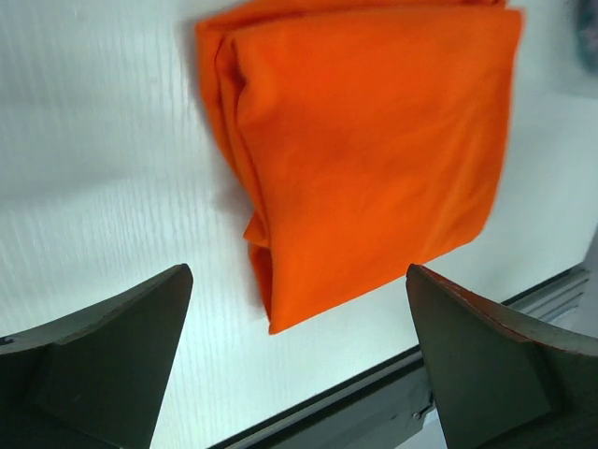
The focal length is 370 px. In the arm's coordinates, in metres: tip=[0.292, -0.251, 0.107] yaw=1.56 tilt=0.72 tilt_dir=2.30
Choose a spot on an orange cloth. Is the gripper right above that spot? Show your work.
Orange cloth: pixel (358, 112)
Where the gripper would land: (214, 205)
Error right in the image ≈ 0.091 m
Error up in the image ≈ 0.050 m
Image right, in the arm's axes = (cos(yaw), sin(yaw)) = (cos(1.56), sin(1.56)) = (0.011, 1.000)
Image up, in the arm's axes = (-sin(yaw), cos(yaw)) = (-1.000, 0.011)
Move = error right · image right + error up · image up = 0.091 · (0.011, 1.000) + 0.050 · (-1.000, 0.011) = (-0.049, 0.092) m
Target = tip + move = (0.292, -0.251) + (-0.049, 0.092) = (0.243, -0.159) m
Distance to move = √((-0.049)² + 0.092²) = 0.104 m
Lined up (within 0.02 m)? 0.104 ≥ 0.02, so no
